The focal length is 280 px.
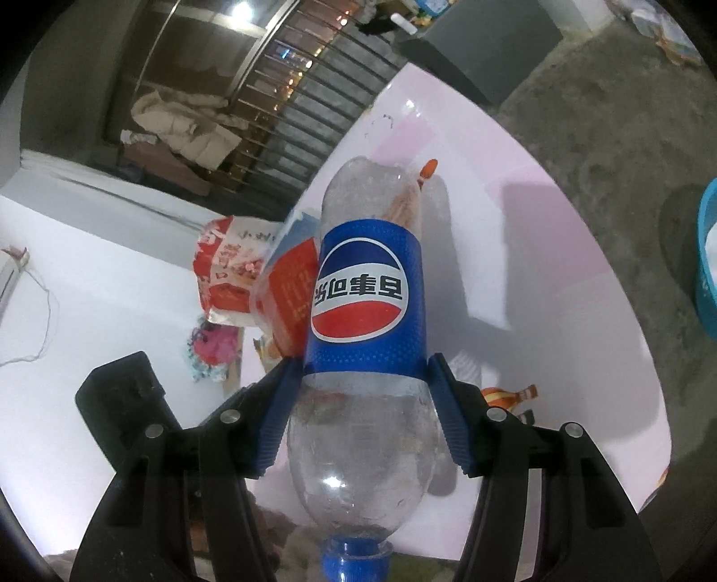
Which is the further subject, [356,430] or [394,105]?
[394,105]

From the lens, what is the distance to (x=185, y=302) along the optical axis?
1.32 m

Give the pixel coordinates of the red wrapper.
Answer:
(291, 286)

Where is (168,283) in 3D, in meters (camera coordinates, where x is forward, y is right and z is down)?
(1.191, -1.060, -0.062)

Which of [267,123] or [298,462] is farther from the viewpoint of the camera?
[267,123]

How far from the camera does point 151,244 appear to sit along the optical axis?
1.07 m

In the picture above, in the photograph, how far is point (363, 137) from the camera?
0.42 metres

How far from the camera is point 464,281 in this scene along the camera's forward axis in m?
0.19

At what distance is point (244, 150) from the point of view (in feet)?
6.45

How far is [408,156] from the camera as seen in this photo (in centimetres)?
29.9

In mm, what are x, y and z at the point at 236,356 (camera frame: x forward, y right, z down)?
(1291, -677, 317)

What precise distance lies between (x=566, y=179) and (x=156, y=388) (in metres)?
0.85

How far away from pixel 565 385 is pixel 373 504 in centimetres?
11.4

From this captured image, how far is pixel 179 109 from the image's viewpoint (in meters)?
1.19

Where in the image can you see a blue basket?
(704, 271)

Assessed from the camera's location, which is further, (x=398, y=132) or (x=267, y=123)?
(x=267, y=123)

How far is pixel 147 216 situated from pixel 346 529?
1.62 m

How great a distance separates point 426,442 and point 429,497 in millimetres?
97

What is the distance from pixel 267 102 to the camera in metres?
1.72
